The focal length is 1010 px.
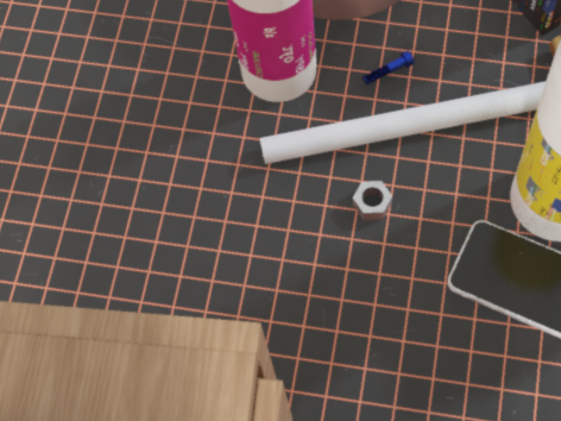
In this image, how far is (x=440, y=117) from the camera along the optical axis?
38.09 inches

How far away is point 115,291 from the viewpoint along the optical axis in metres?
0.94

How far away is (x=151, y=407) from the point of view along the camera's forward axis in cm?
45.8

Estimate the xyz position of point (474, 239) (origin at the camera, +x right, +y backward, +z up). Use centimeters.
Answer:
(18.0, -93.0, -2.7)

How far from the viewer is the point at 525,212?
0.92 metres

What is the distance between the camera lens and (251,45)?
0.93 m

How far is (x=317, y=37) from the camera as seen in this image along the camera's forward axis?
3.417 ft

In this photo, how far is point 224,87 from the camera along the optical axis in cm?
102.5

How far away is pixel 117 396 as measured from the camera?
46.2 centimetres

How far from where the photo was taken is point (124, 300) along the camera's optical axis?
0.94m
